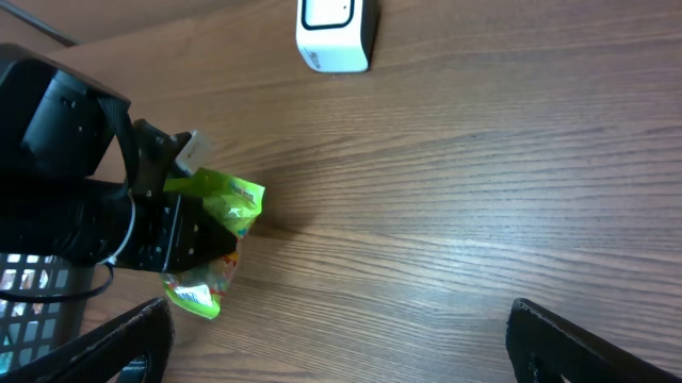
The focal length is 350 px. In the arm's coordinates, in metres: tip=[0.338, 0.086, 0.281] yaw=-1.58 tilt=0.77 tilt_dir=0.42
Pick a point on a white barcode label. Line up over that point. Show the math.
White barcode label: pixel (195, 294)
Spot straight below the gripper: (445, 291)
Gap right in the picture ≈ -0.203 m
Gap up in the picture ≈ -0.002 m
Picture right, in the arm's axes = (cos(yaw), sin(yaw)) = (cos(-1.58), sin(-1.58)) = (-0.009, -1.000)
Picture up, in the arm's axes = (-sin(yaw), cos(yaw)) = (1.000, -0.009)
Move = gap right × picture right + gap up × picture up = -0.203 × (-0.009, -1.000) + (-0.002) × (1.000, -0.009) = (0.000, 0.203) m
Target = tip + move = (0.338, 0.086) + (0.000, 0.203) = (0.338, 0.289) m
Length of the move = √(0.000² + 0.203²) = 0.203 m
Lined up to begin with (within 0.02 m)? 0.203 ≥ 0.02, so no
